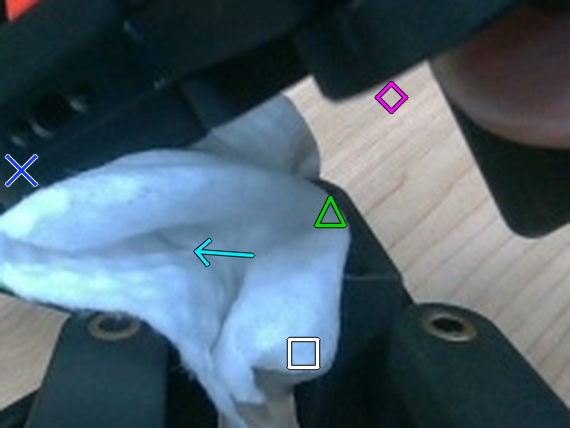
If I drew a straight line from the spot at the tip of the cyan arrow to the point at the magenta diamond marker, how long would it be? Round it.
20 cm.
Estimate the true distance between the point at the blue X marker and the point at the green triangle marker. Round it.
5 cm.
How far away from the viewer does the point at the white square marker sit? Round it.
9 cm.
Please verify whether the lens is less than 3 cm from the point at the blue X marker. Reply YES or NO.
NO.
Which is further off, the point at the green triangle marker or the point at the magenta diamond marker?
The point at the magenta diamond marker.
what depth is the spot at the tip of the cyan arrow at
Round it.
9 cm.
